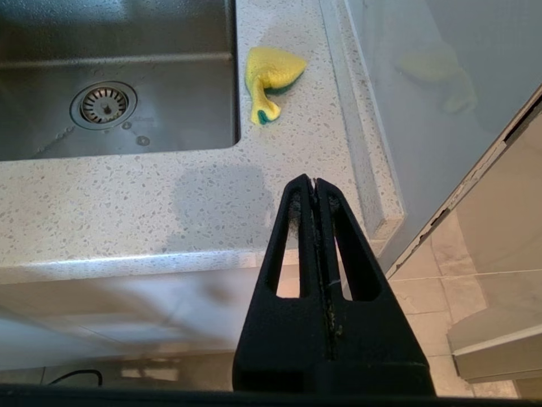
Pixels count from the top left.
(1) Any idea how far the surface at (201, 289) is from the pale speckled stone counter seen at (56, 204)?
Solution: 15.4 centimetres
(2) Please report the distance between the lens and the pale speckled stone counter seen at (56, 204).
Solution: 30.7 centimetres
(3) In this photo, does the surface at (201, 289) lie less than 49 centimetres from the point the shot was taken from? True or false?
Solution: True
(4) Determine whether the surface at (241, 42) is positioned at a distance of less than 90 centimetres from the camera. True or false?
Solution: True
